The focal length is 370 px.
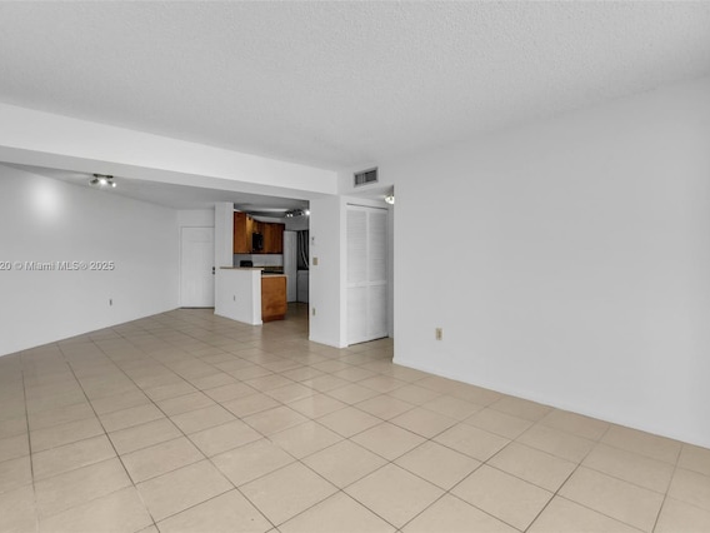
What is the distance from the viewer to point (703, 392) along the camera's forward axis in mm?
2510

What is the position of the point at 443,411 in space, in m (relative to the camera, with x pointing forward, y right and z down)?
(3.12, 0.74, 1.21)

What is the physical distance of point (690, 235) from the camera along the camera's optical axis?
8.29ft

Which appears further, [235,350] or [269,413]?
[235,350]

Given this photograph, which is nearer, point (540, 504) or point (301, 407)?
point (540, 504)

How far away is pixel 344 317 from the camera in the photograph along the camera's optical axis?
528cm

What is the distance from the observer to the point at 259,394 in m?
3.51

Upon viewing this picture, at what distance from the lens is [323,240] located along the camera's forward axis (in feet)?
17.9

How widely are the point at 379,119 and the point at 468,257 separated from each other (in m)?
1.60

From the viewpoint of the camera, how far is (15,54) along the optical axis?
2145 millimetres

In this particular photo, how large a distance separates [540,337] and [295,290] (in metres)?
8.04

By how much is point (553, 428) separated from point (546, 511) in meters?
1.04

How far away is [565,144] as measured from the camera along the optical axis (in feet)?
10.1

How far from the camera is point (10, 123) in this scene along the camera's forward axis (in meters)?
2.84

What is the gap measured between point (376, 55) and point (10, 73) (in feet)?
7.65

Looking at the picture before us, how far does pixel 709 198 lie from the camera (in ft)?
8.07

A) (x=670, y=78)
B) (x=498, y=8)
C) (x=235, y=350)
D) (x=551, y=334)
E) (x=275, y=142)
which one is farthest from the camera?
(x=235, y=350)

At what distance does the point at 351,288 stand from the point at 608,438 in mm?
3383

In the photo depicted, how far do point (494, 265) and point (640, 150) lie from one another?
140 centimetres

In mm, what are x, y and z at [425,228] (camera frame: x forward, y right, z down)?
(4151, 789, -427)

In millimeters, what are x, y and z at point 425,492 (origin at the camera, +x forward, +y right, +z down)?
(2045, 389, 1242)

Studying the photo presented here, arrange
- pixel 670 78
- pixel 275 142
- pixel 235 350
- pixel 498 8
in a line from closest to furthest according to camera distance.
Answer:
pixel 498 8 < pixel 670 78 < pixel 275 142 < pixel 235 350

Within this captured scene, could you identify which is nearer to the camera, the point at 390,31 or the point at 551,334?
the point at 390,31
